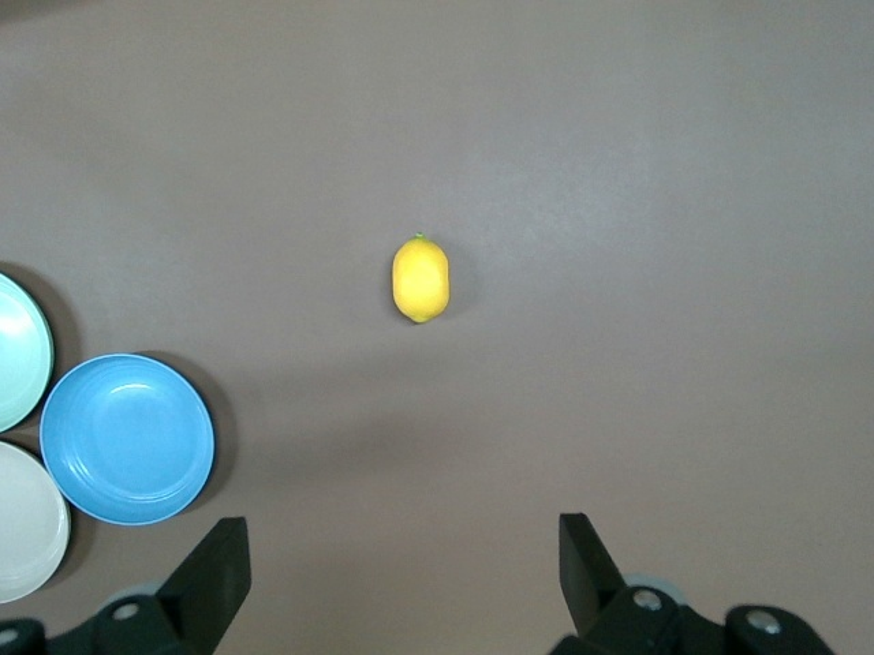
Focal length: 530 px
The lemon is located 38.9 cm from the end effector's fingertips.
